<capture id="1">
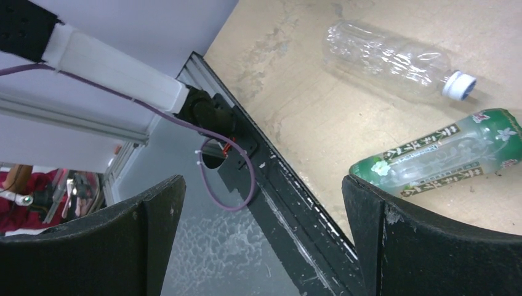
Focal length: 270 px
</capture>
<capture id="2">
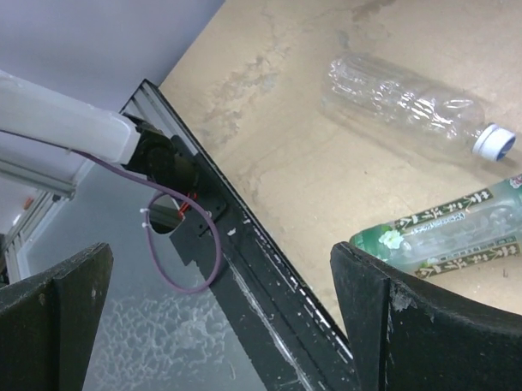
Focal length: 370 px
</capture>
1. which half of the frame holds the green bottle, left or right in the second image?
right
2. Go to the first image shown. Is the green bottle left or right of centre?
right
